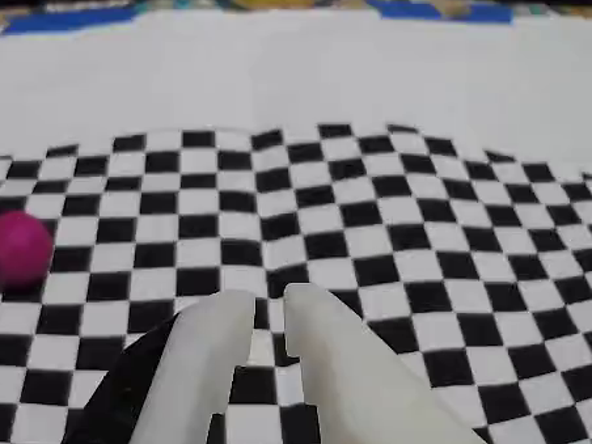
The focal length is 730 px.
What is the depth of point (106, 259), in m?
0.33
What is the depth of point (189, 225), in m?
0.35
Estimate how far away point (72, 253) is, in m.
0.34
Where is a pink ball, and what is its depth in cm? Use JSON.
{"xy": [17, 245], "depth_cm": 30.0}
